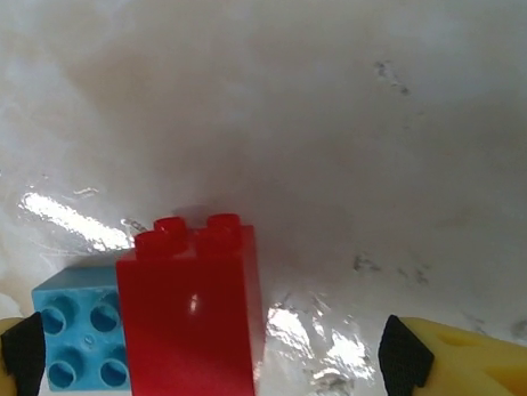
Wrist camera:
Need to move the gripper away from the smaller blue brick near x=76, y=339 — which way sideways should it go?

Right.

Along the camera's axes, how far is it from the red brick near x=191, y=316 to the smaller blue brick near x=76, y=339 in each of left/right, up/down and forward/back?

Left by 34 millimetres, down by 14 millimetres, forward by 21 millimetres.

